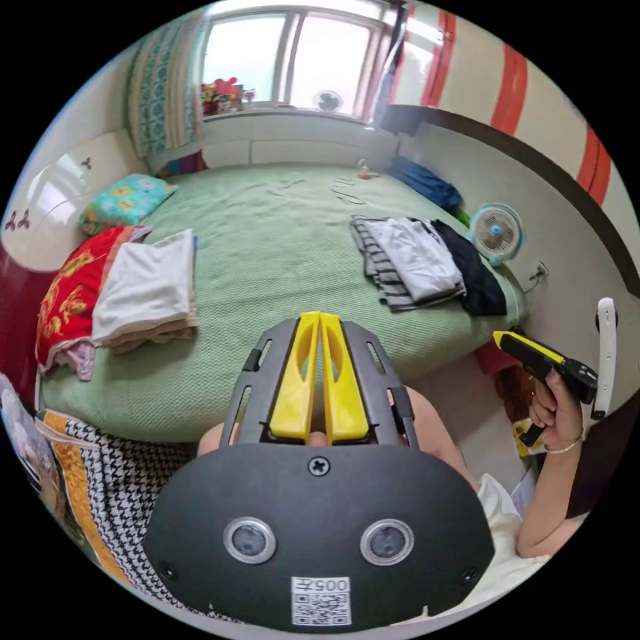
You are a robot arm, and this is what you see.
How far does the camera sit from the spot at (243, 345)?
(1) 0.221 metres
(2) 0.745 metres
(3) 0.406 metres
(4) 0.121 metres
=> 3
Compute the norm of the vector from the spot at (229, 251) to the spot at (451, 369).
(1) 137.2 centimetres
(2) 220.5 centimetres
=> 1
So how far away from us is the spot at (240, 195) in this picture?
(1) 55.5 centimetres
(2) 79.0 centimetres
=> 2
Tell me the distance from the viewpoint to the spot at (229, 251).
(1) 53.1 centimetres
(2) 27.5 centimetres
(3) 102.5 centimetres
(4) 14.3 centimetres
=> 1
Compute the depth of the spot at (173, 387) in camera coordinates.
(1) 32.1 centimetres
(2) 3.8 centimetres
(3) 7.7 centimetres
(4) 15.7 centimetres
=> 1
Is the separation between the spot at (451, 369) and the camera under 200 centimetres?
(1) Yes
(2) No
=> 1
